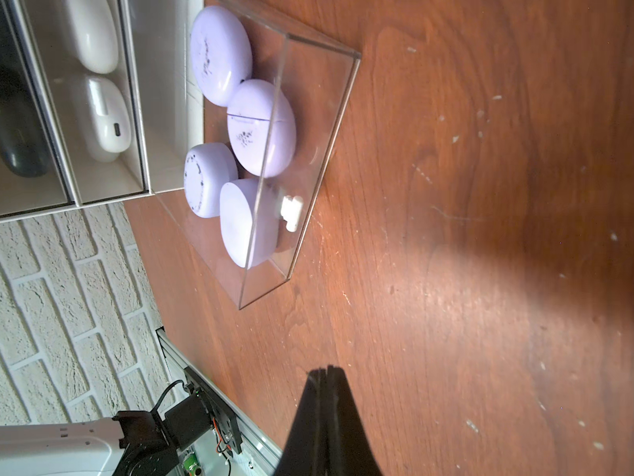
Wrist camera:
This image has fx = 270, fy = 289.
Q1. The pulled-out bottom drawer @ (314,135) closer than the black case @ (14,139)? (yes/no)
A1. Yes

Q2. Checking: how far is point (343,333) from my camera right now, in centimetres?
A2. The depth is 18 centimetres.

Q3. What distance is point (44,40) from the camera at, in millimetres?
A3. Close to 153 millimetres.

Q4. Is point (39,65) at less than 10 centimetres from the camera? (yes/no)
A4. No

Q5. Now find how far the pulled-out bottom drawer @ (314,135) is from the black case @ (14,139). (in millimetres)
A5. About 182 millimetres.

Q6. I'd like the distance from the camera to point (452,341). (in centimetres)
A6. 12 centimetres or so.

